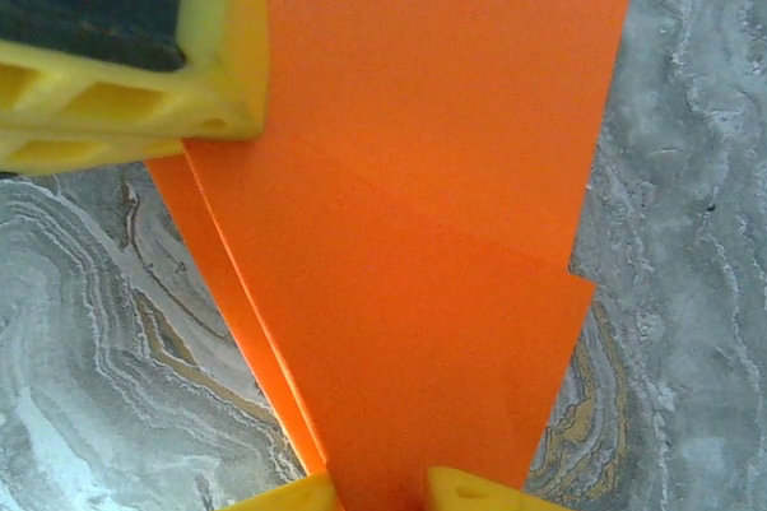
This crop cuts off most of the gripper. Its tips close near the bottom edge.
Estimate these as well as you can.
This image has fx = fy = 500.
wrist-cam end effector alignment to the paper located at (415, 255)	1 cm right, 4 cm up.
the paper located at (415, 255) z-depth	10 cm.
